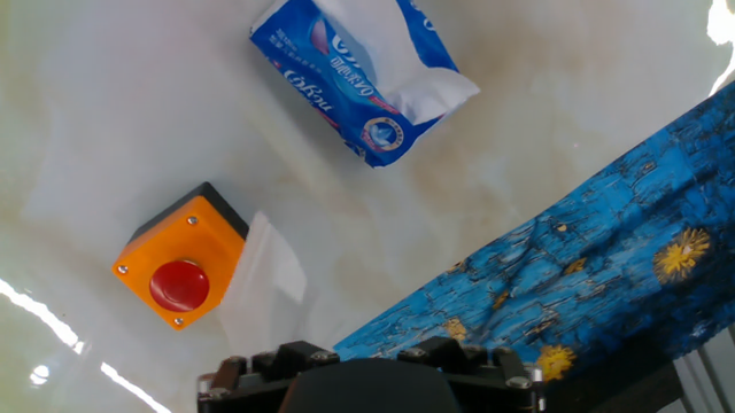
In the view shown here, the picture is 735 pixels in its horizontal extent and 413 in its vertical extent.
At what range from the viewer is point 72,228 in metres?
0.427

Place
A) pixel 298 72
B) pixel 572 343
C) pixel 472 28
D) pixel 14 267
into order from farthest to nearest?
pixel 572 343 → pixel 14 267 → pixel 472 28 → pixel 298 72

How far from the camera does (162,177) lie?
419 millimetres

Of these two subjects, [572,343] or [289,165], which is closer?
[289,165]

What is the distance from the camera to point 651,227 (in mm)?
505

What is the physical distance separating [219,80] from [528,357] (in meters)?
0.411

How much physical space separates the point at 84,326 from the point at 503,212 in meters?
0.391

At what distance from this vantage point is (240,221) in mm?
433

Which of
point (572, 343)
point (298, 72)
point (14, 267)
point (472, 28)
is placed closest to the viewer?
point (298, 72)

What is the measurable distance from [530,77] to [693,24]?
14.3cm

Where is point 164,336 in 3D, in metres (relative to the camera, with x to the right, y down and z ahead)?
(-0.191, 0.114, 0.481)

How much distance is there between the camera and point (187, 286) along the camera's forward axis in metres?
0.371

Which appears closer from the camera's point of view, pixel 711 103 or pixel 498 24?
pixel 498 24

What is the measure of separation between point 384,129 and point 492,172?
12.8cm

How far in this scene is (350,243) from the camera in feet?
1.534

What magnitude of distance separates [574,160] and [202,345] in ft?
1.255

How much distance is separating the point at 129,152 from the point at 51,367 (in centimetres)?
22.9

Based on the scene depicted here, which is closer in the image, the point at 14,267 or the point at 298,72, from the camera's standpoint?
the point at 298,72

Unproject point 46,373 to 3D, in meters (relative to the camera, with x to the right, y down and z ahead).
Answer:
(-0.301, 0.148, 0.480)

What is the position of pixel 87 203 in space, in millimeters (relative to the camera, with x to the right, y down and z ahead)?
(-229, -8, 420)

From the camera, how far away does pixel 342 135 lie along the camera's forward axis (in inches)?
15.78

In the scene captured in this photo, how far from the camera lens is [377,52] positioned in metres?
0.328

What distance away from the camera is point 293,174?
1.422 feet
